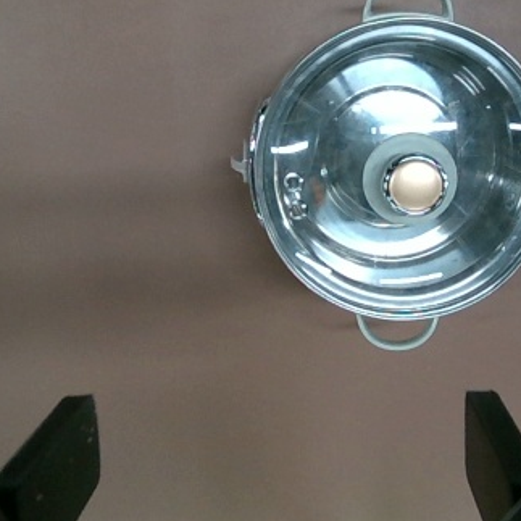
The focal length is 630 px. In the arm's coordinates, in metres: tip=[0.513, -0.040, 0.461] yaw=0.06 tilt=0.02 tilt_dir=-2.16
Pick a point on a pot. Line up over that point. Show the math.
Pot: pixel (400, 165)
Spot straight below the gripper: (313, 184)
Offset right in the picture ≈ 0.065 m
Offset up in the picture ≈ 0.029 m
Picture right, in the arm's axes = (cos(yaw), sin(yaw)) = (cos(0.06), sin(0.06)) = (0.998, 0.060)
Picture up, in the arm's axes = (-sin(yaw), cos(yaw)) = (-0.060, 0.998)
Move = offset right · picture right + offset up · picture up = 0.065 · (0.998, 0.060) + 0.029 · (-0.060, 0.998) = (0.063, 0.033) m
Goal = tip + move = (0.513, -0.040) + (0.063, 0.033) = (0.576, -0.007) m
Length of the move = √(0.063² + 0.033²) = 0.071 m
Lined up already (within 0.02 m)? 0.071 ≥ 0.02, so no
